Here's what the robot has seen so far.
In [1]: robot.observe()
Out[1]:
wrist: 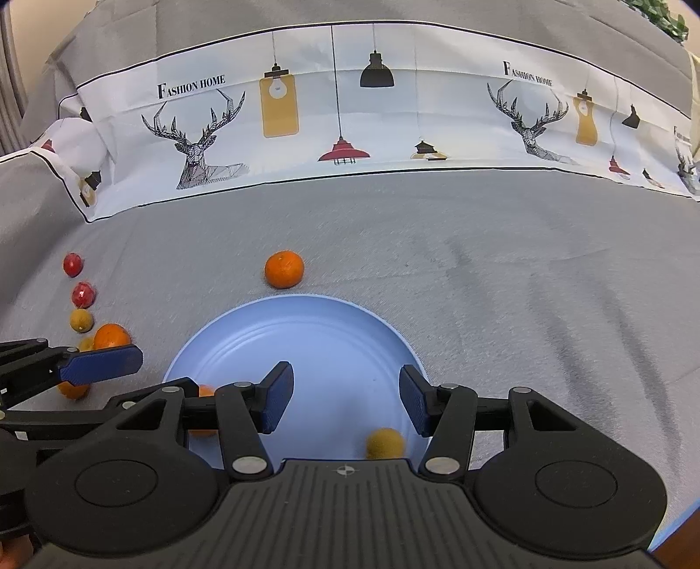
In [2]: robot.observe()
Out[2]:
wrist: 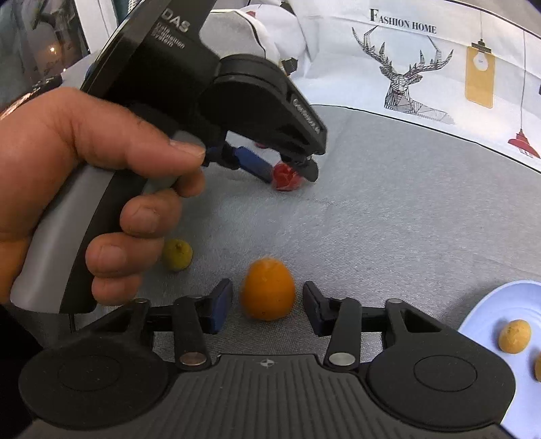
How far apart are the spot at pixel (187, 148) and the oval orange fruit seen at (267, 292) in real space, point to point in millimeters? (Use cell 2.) 82
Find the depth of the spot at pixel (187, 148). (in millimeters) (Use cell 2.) 96
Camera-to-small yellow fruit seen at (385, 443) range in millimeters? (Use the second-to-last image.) 201
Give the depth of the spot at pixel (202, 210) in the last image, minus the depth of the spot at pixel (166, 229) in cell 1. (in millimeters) -141
